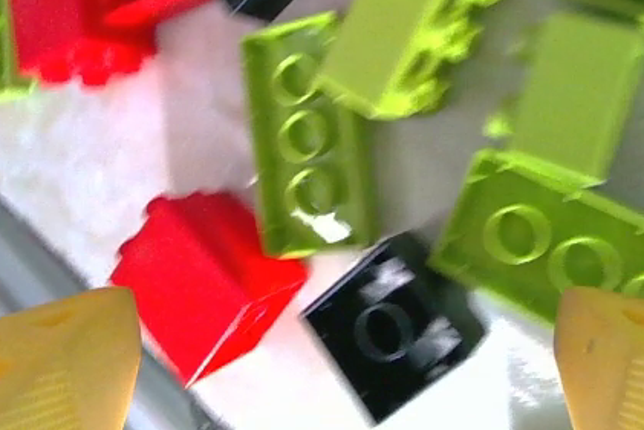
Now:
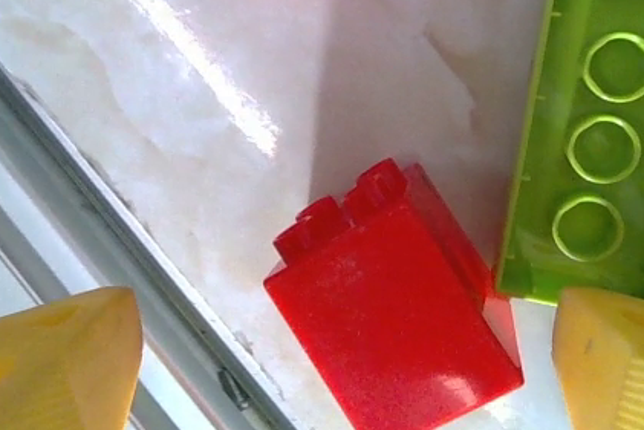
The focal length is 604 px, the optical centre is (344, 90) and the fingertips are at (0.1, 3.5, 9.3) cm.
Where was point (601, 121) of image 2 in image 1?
[295, 118]
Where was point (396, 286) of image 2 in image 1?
[170, 259]
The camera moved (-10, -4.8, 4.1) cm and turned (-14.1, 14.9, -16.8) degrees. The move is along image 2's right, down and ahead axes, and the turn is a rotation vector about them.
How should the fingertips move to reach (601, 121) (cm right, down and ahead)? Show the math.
In image 1: (295, 118)
Lens distortion: small
With the camera's turn undone = (295, 118) rotated by (14.1, -14.9, 16.8) degrees = (144, -75)
Parallax in x = 144 - 601 = -457 px
Pixels from centre = 144 - 344 = -200 px
Depth = (focal length * move right - pixels from centre * move ahead) / parallax = (604 * (-10) - (-200) * 4.1) / (-457) = (-6040 - (-820)) / (-457) = -5220 / (-457) = 11.4 cm
Right of the camera = (x - centre x) * depth / focal length = (601 - 344) * 11.4 / 604 = 4.9 cm
Down from the camera = (y - centre y) * depth / focal length = (121 - 90) * 11.4 / 604 = 0.6 cm
Offset = (right, down, depth) - fingertips = (4.9, 0.6, 11.4) - (0.1, 3.5, 9.3) = (4.8, -2.9, 2.1) cm
Is that point where the fingertips would close? no
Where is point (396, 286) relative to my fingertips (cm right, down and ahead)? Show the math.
In image 1: (170, 259)
Lens distortion: small
With the camera's turn undone = (170, 259) rotated by (14.1, -14.9, 16.8) degrees = (-34, 32)
Parallax in x = -34 - 396 = -430 px
Pixels from centre = -34 - 344 = -378 px
Depth = (focal length * move right - pixels from centre * move ahead) / parallax = (604 * (-10) - (-378) * 4.1) / (-430) = (-6040 - (-1549.8)) / (-430) = -4490.2 / (-430) = 10.4 cm
Right of the camera = (x - centre x) * depth / focal length = (396 - 344) * 10.4 / 604 = 0.9 cm
Down from the camera = (y - centre y) * depth / focal length = (286 - 90) * 10.4 / 604 = 3.4 cm
Offset = (right, down, depth) - fingertips = (0.9, 3.4, 10.4) - (0.1, 3.5, 9.3) = (0.8, -0.1, 1.1) cm
Is that point where the fingertips would close? maybe
